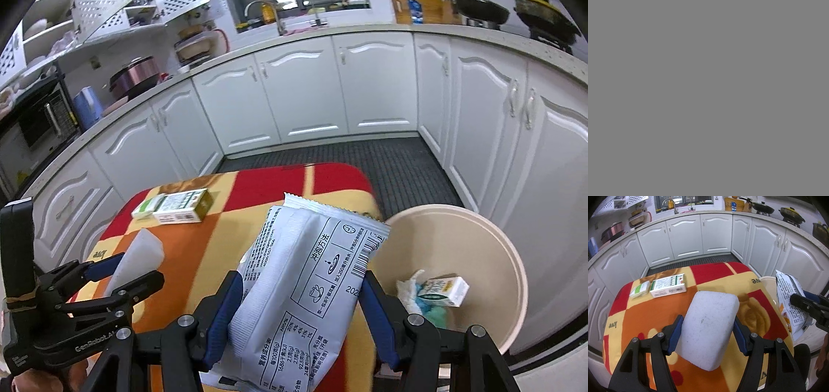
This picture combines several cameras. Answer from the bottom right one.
From the viewpoint of this photo, the surface at <666, 245> is 110.6 cm away.
The white foam block located at <710, 327> is at a depth of 9.4 cm.
The depth of the small green packet located at <639, 290> minus the depth of the surface at <738, 357> comes out to 10.1 cm.
The depth at the surface at <694, 284> is 26.7 cm.
In camera coordinates, the surface at <660, 285> has a depth of 23.3 cm.
